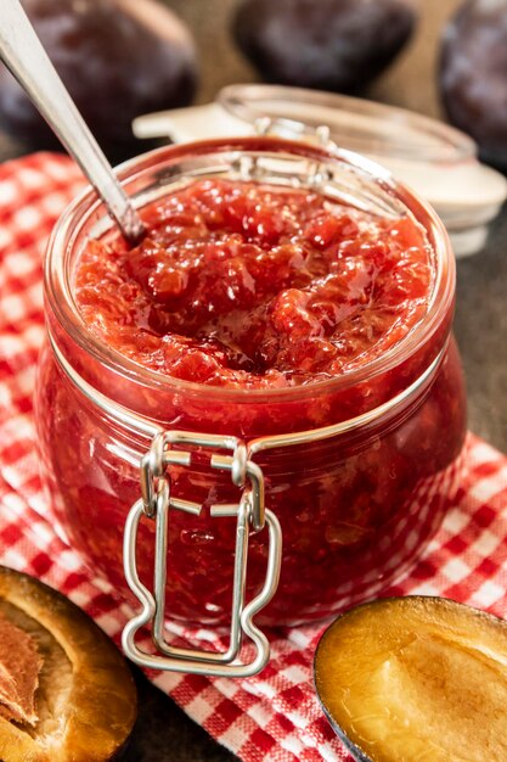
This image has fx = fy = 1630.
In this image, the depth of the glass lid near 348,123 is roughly 57.7 centimeters.
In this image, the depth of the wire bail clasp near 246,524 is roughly 32.6 centimeters.
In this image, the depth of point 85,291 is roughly 36.6 centimeters.
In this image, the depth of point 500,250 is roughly 54.4 centimeters.
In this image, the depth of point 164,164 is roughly 40.8 centimeters.
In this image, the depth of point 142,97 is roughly 55.7 centimeters.
